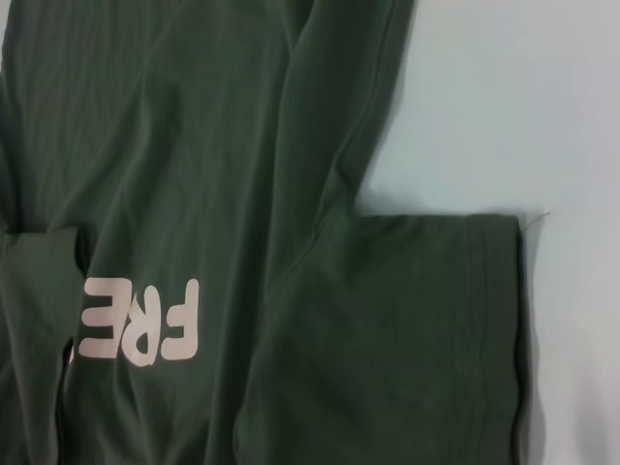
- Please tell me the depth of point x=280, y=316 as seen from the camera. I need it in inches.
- 11.5 inches
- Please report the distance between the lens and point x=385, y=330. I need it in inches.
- 10.0 inches
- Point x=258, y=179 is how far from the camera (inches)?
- 12.5 inches
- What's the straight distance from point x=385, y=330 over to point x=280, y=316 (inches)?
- 2.4 inches
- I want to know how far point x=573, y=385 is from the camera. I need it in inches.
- 8.1 inches
